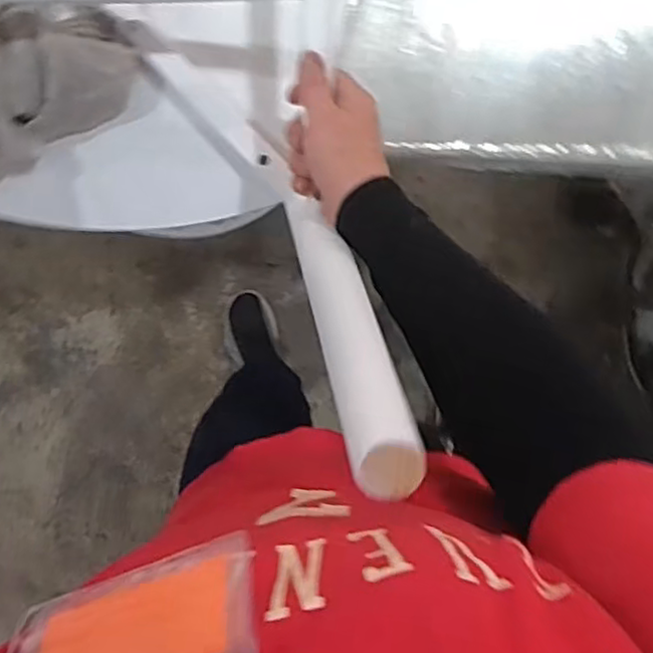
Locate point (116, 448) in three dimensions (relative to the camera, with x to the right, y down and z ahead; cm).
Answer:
(-45.1, 26.1, 145.0)

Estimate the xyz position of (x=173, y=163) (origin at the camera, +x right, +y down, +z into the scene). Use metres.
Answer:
(-0.146, -0.155, 0.652)

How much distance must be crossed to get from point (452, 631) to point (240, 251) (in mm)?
1183

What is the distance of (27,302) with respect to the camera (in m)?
1.35

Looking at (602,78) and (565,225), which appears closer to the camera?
(602,78)

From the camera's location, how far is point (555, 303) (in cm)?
143.5

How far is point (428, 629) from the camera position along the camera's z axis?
0.748ft

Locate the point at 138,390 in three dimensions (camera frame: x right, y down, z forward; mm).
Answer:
(-394, 133, 1420)

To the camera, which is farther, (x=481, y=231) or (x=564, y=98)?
(x=481, y=231)

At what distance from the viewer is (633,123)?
712 mm

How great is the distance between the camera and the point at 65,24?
568mm

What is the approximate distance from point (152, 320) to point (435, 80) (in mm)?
860

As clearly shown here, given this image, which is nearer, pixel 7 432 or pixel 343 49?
pixel 343 49

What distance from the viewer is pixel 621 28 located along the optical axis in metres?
0.69

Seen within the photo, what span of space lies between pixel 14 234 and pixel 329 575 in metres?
1.26

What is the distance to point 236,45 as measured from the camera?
635 mm

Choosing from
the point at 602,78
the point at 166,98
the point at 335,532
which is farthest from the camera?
the point at 602,78

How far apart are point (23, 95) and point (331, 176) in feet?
0.93

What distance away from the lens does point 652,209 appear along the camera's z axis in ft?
3.90

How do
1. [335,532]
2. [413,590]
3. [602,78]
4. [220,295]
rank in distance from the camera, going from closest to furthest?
1. [413,590]
2. [335,532]
3. [602,78]
4. [220,295]

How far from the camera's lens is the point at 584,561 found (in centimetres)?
31.3

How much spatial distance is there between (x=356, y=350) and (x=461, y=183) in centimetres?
108.4

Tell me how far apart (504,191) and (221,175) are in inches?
34.00
